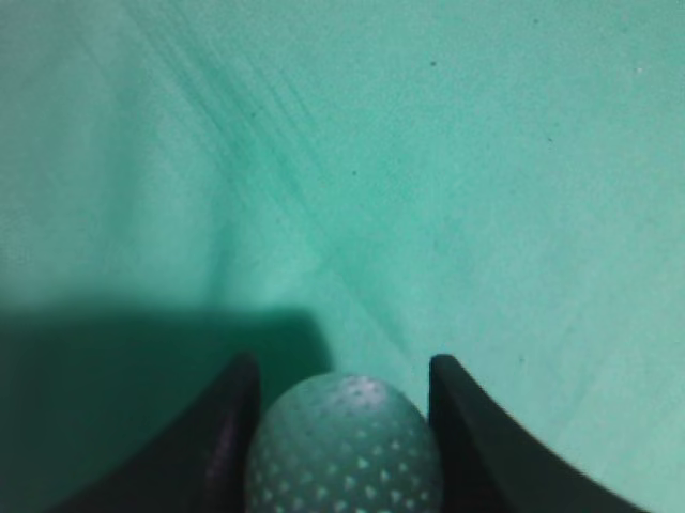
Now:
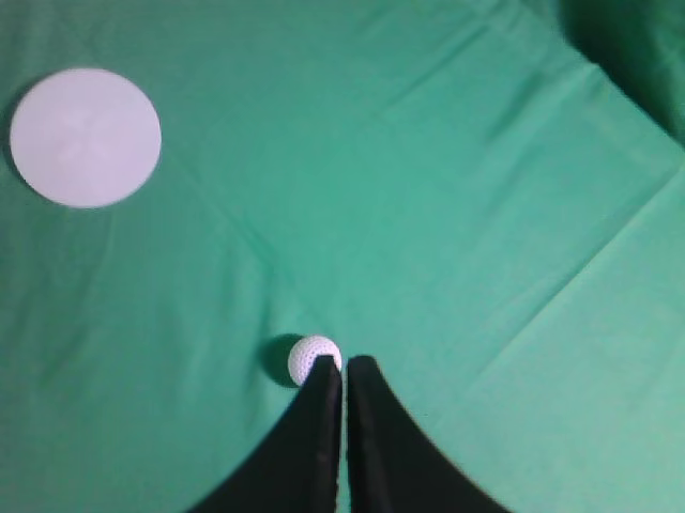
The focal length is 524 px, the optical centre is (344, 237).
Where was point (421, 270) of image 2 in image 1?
[618, 155]
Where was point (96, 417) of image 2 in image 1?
out of view
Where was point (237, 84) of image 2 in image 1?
out of view
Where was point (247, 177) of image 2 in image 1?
out of view
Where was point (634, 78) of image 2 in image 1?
out of view
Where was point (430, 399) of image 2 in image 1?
[637, 486]
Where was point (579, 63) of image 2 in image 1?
out of view
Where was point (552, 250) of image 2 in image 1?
out of view
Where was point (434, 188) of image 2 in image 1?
out of view
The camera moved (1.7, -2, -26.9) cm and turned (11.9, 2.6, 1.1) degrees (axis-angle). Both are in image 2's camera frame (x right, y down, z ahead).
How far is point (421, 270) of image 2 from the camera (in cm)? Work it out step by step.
In image 1: (618, 155)
Lens distortion: small
Corrected for the turn = (618, 155) rotated by (-11.9, -2.6, -1.1) degrees = (585, 260)
Disparity in x = 585 - 421 = 164 px
Pixels from centre = 585 - 344 = 241 px
Depth = (focal length · move right - pixels from centre · move ahead) / disparity = (524 · 1.7 - 241 · (-26.9)) / 164 = (890.8 - (-6482.9)) / 164 = 7373.7 / 164 = 45.0 cm
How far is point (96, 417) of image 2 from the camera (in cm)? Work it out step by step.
In image 1: out of view, so can't triangulate
Estimated depth ≈ 40.1 cm
